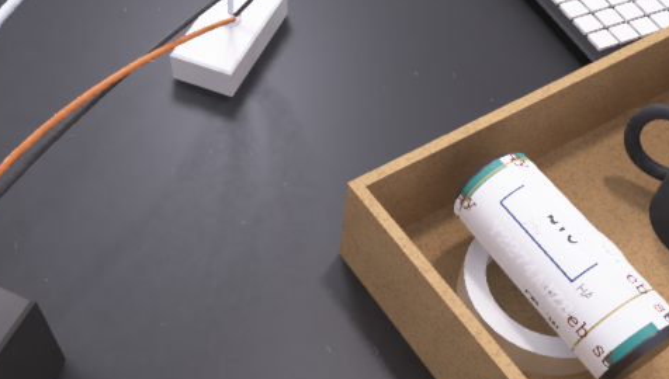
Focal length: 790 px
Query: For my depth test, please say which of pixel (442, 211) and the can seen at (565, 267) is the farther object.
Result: Pixel (442, 211).
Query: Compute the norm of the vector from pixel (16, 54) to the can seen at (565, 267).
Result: Approximately 0.44 m.
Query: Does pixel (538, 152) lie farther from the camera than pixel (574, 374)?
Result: Yes.
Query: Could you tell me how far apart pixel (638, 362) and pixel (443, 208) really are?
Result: Approximately 0.16 m.
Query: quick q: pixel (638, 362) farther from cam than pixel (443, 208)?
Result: No.
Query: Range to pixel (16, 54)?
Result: Approximately 0.62 m.
